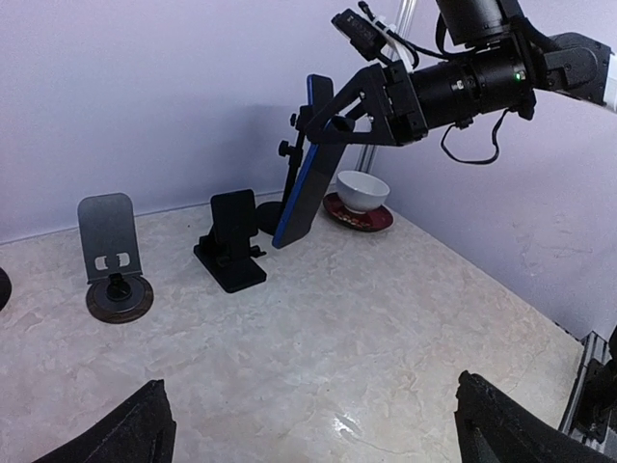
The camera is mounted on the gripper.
Does the black stand at column 232, row 241 appear closer to the camera than the point at column 552, row 327 in this picture? (yes/no)
Answer:
Yes
Which is closer to the camera if you compare the worktop at column 386, row 328 and the phone at column 302, row 183?
Answer:
The phone
Say the depth of the point at column 173, row 343.
Answer:
36 cm
Given 20 cm, is the point at column 246, row 436 nearer the camera than that? (yes/no)
Answer:
No
Which sits closer to the camera, the point at column 521, row 282 or the point at column 83, row 33, in this frame?
Answer:
The point at column 83, row 33
How far from the camera would you say the point at column 415, row 297 is?
Answer:
54 cm
How far from the camera would you say the point at column 296, row 449 is?
Answer:
29 cm
